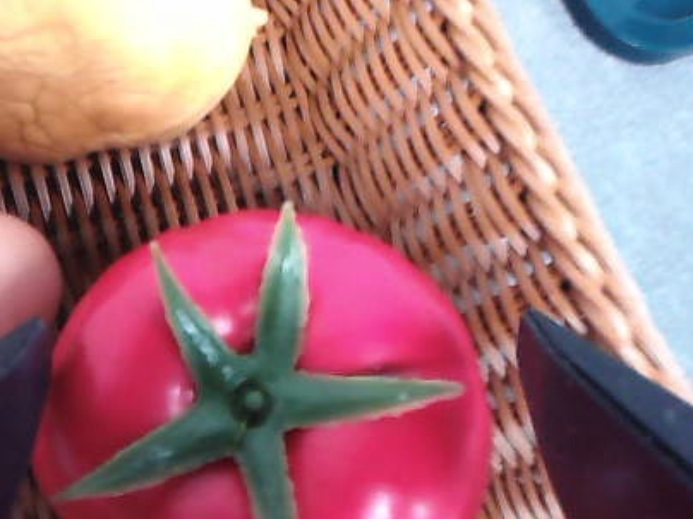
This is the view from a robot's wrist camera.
Question: What's the distance between the gripper's fingertips and the basket @ column 383, row 107?
1) 229 mm
2) 89 mm
3) 143 mm
4) 55 mm
Answer: 2

Question: Left or right of the gripper: the tomato @ column 390, row 483?
1) left
2) right
Answer: 2

Question: Is the tomato @ column 390, row 483 higher or lower than the gripper's aim point in the wrist camera, and by what distance?
1) down: 22 mm
2) up: 22 mm
Answer: 1

